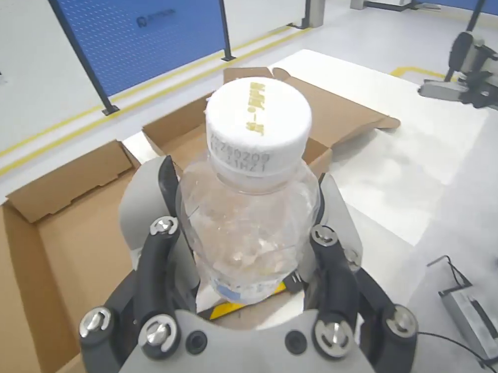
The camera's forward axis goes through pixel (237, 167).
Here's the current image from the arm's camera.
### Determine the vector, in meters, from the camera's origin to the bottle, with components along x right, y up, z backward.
(0.000, -0.010, -0.092)

